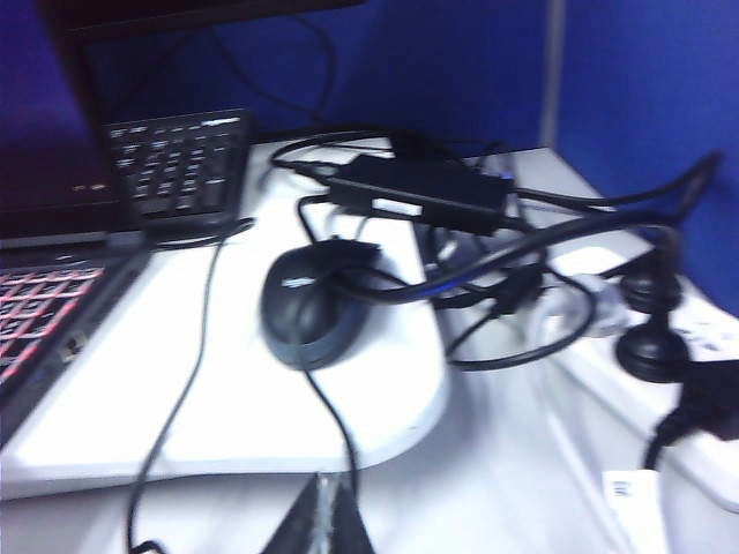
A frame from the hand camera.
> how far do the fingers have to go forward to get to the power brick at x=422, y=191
~29.0 cm
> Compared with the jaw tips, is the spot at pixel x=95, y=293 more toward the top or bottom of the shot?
Top
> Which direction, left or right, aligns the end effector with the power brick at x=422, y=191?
Right
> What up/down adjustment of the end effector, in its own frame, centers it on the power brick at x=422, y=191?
6.3 cm down
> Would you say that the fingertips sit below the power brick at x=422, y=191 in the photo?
Yes
